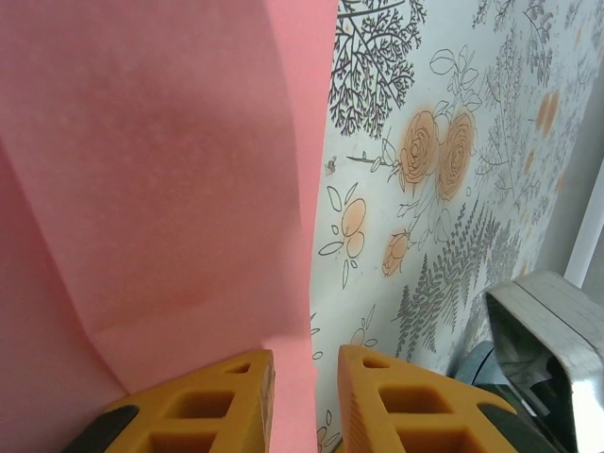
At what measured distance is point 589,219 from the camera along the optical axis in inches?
21.58

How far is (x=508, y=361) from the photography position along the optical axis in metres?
0.134

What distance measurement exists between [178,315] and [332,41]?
0.222ft

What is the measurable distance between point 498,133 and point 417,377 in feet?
0.593

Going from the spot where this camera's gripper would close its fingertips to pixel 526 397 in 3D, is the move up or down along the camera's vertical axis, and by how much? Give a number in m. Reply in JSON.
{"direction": "down", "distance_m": 0.026}

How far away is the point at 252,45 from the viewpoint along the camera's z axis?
6.8 cm

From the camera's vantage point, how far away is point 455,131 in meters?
0.156

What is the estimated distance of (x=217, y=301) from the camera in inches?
3.08

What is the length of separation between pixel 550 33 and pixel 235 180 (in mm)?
262

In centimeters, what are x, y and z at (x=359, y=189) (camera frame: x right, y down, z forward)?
(1.8, -1.1, 11.0)

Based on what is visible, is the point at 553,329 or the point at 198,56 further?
the point at 553,329

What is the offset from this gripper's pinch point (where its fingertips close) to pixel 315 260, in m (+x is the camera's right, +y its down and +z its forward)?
(0.003, -0.026, 0.009)

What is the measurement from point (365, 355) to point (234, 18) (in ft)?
0.239

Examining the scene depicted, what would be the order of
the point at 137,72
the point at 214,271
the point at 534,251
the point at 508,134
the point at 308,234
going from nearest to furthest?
the point at 137,72, the point at 214,271, the point at 308,234, the point at 508,134, the point at 534,251

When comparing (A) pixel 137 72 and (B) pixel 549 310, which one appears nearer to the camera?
(A) pixel 137 72

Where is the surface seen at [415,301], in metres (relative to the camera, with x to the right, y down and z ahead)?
(0.056, 0.035, 0.176)

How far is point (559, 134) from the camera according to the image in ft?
1.225

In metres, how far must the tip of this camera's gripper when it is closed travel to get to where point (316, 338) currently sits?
0.021

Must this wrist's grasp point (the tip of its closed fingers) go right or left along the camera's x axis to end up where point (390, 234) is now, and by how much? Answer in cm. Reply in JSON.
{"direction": "right", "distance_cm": 3.1}

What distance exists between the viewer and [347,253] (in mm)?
115

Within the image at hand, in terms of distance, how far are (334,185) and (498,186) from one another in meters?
0.185

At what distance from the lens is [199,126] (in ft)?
0.210

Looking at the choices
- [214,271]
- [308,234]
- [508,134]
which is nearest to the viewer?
[214,271]

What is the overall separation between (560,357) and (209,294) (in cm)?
9.2

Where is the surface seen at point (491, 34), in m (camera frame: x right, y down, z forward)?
(0.082, -0.082, 0.157)

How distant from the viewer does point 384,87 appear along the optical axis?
4.13 inches

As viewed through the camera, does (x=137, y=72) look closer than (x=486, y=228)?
Yes
